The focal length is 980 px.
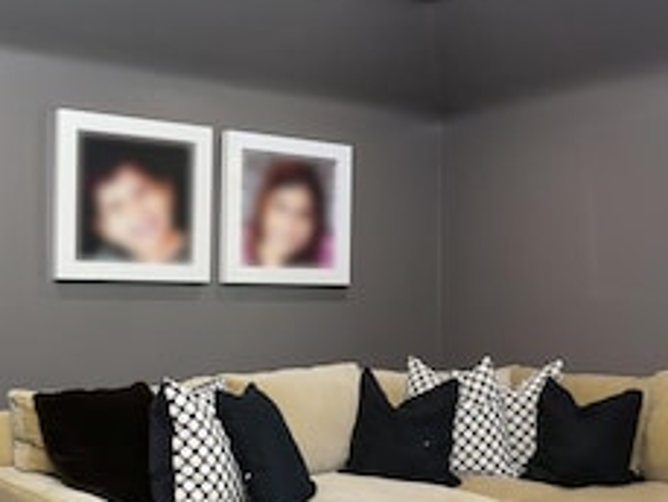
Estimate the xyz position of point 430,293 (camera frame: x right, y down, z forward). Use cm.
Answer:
(57, 26, 574)

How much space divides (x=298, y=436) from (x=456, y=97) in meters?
2.47

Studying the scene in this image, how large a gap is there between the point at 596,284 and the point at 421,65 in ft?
5.04

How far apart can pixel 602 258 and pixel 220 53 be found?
209 centimetres

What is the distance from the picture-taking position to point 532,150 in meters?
5.21

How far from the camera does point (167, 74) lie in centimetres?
479

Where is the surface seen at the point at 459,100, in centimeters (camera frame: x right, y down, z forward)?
(71, -82, 557)

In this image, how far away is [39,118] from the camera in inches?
176

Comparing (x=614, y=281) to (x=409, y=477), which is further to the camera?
(x=614, y=281)

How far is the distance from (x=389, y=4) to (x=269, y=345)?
182cm

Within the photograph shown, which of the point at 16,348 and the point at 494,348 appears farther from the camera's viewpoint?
the point at 494,348

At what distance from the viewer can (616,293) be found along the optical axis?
15.5 ft

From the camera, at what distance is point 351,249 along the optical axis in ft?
17.7

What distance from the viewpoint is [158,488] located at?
300cm

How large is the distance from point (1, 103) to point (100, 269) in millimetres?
827

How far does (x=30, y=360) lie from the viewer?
4.40 m

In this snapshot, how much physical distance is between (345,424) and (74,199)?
1.60 m

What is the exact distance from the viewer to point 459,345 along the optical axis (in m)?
5.64

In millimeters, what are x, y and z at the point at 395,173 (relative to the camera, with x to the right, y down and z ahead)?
(353, -425, 5635)

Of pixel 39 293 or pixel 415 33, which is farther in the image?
pixel 415 33

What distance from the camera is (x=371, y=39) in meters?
5.12
